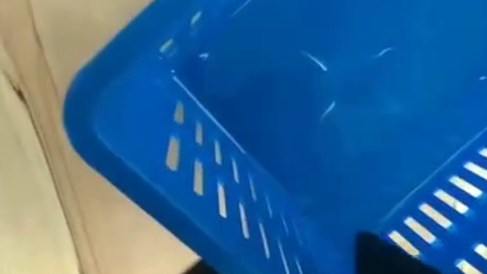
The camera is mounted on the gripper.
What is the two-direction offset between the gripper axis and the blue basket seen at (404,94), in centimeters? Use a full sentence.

Aligning the claw with the blue basket seen at (404,94) in gripper coordinates takes 3.3 cm to the right and 3.5 cm up.

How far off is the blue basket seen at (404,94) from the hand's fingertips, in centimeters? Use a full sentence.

From the fingertips, the distance to the blue basket comes to 6.0 cm.

